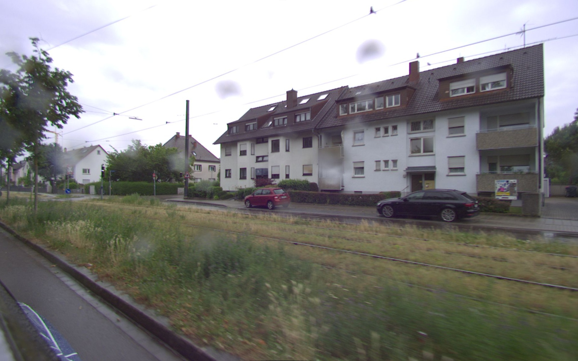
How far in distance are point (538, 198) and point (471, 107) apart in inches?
315

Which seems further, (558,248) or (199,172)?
(199,172)

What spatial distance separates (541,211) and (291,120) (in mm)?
22320

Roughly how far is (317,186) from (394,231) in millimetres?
18043

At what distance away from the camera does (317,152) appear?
29.5 meters

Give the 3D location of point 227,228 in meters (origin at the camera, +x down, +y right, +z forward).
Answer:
(1.78, -2.16, 11.30)

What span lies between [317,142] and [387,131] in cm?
669

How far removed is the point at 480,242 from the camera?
27.1 ft

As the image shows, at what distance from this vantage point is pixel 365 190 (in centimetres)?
2608

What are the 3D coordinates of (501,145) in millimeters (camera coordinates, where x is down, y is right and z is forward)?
(-2136, 13988, 19358)

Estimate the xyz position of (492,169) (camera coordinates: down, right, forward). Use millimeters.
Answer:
(-715, 14969, 21578)

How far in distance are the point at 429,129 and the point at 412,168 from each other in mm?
3119

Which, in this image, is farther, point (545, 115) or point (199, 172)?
point (199, 172)

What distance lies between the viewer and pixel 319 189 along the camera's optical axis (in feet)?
93.2

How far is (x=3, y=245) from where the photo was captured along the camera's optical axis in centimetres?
791

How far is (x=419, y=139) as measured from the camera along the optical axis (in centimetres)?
2375

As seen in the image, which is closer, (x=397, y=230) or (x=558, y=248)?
(x=558, y=248)

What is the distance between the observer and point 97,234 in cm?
737

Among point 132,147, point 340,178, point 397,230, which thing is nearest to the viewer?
point 397,230

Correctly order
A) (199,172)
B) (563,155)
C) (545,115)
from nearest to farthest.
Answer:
(545,115)
(563,155)
(199,172)

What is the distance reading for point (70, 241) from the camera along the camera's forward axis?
7.09m

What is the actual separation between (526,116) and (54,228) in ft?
85.1

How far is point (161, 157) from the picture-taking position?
4722 centimetres
